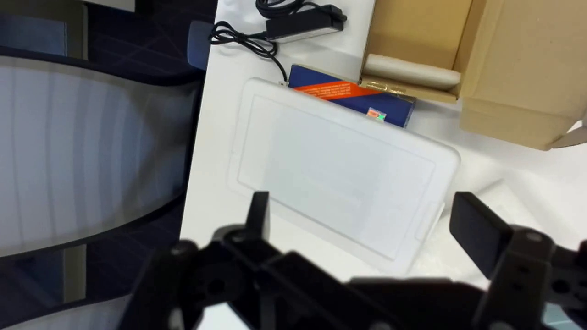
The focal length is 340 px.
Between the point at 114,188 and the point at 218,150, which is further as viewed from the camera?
the point at 114,188

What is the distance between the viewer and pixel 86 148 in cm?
79.9

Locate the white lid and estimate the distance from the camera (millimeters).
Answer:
[344, 176], 483 millimeters

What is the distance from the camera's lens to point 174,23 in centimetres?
160.1

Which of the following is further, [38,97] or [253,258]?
[38,97]

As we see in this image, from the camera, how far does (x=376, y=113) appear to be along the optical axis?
45.2 cm

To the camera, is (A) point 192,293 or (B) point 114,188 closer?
(A) point 192,293

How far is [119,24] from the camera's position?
1.78 meters

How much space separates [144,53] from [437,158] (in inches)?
68.38

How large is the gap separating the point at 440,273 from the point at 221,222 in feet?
1.37

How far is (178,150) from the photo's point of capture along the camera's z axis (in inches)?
40.78

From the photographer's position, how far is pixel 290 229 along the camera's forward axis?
61.8 cm

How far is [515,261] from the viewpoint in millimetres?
95

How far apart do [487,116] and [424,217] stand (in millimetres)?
142

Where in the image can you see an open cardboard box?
(422,31)

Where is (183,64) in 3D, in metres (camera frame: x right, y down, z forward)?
(-0.547, -0.493, 1.634)

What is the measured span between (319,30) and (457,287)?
43.3 cm

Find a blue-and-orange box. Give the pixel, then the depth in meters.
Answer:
(353, 94), 0.461 meters

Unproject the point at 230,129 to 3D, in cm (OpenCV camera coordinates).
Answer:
(-12.2, -6.8, 63.1)

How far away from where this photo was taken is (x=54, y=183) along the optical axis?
0.78 metres
